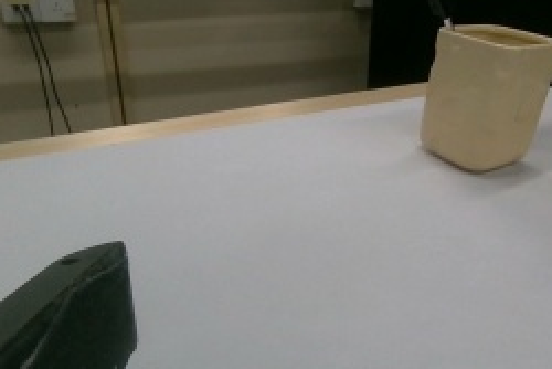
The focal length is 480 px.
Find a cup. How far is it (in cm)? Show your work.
Location: (486, 96)
Endpoints: (427, 83), (541, 112)
Size in pixels = sqrt((541 - 427)**2 + (112 - 83)**2) = 118 px
Physical size ~ 9.8 cm
Depth = focal length * physical size / size in pixels = 480 * 9.8 / 118 = 39.9 cm
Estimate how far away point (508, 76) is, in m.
0.367
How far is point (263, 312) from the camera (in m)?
0.256
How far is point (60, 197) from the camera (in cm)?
33.9
